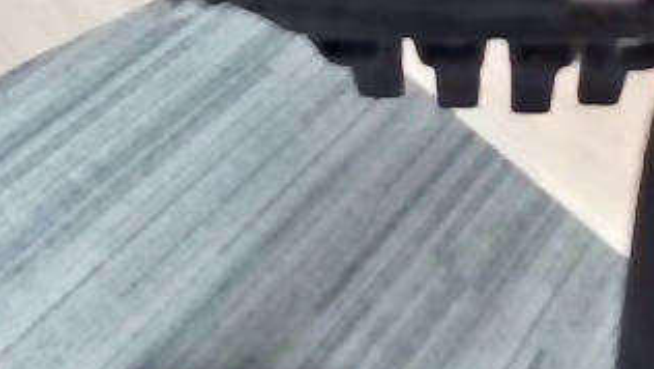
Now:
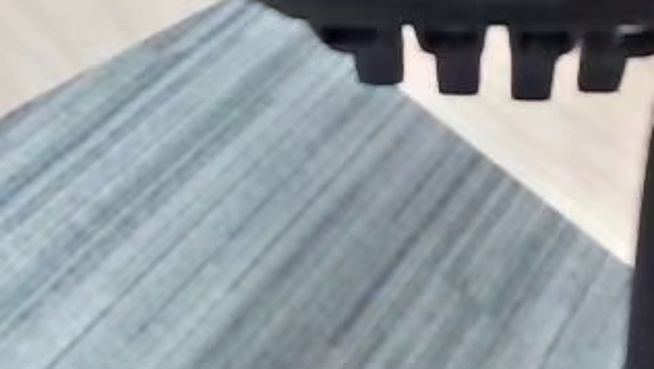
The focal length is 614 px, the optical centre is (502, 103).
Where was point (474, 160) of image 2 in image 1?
[467, 139]
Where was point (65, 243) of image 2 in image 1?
[61, 200]
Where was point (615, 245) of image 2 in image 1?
[605, 230]
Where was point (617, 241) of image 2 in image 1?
[608, 226]
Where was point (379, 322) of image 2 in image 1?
[365, 292]
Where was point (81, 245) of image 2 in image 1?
[77, 203]
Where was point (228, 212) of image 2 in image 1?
[221, 177]
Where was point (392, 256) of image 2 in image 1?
[381, 228]
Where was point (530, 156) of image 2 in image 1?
[522, 136]
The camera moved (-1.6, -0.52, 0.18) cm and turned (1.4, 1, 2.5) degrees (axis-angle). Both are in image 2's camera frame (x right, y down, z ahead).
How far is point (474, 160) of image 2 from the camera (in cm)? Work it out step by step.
Match in image 1: (467, 139)
Lens distortion: small
Corrected for the turn = (467, 139) rotated by (-1.4, -1, -2.5) degrees = (458, 156)
Shift in x = 458 − 474 = -16 px
Pixels from centre = 458 − 502 = -44 px
Depth = (focal length × move right − pixels from centre × move ahead) / shift = (614 × (-1.6) − (-44) × 0.18) / (-16) = (-982.4 − (-7.92)) / (-16) = -974.48 / (-16) = 60.9 cm
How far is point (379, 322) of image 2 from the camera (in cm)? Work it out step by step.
Match in image 1: (365, 292)
Lens distortion: small
Corrected for the turn = (365, 292) rotated by (-1.4, -1, -2.5) degrees = (361, 315)
Shift in x = 361 − 379 = -18 px
Pixels from centre = 361 − 502 = -141 px
Depth = (focal length × move right − pixels from centre × move ahead) / shift = (614 × (-1.6) − (-141) × 0.18) / (-18) = (-982.4 − (-25.38)) / (-18) = -957.02 / (-18) = 53.2 cm
